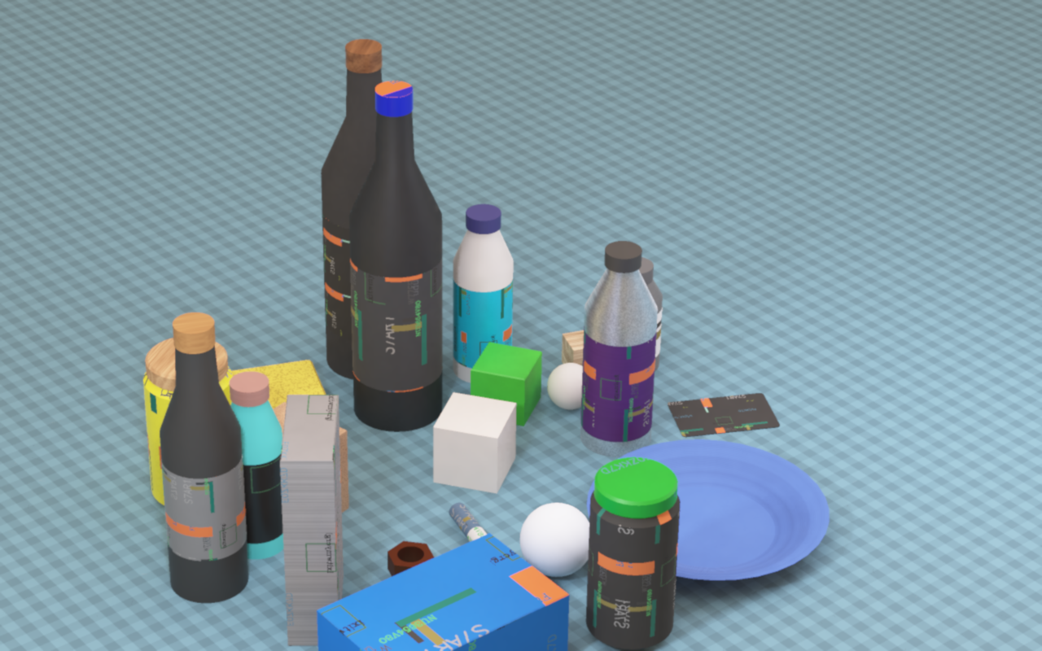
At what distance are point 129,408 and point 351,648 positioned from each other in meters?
0.45

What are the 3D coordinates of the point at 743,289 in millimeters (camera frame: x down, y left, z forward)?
(-34, -206, 2306)

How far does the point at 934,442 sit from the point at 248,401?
597 mm

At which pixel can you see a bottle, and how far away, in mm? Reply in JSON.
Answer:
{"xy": [619, 356], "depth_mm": 2015}

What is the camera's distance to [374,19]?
9.221 feet

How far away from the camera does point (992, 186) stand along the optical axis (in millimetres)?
2486

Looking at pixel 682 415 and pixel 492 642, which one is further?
pixel 682 415

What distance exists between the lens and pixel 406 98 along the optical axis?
6.437 ft

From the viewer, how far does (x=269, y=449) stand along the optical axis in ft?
6.21

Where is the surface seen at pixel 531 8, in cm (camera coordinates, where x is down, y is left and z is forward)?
(-36.2, -1.3, 284.2)

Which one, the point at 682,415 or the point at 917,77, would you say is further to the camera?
the point at 917,77

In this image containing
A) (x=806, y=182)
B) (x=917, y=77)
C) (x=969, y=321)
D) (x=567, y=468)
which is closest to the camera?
(x=567, y=468)

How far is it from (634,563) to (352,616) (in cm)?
20.7

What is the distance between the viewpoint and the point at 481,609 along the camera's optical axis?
178.7cm

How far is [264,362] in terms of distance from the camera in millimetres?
2184

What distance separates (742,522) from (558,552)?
175mm

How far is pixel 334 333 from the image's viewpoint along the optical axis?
215.0cm

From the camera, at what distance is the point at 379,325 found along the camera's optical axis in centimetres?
204.2

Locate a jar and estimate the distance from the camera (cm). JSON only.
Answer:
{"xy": [632, 553], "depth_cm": 179.5}
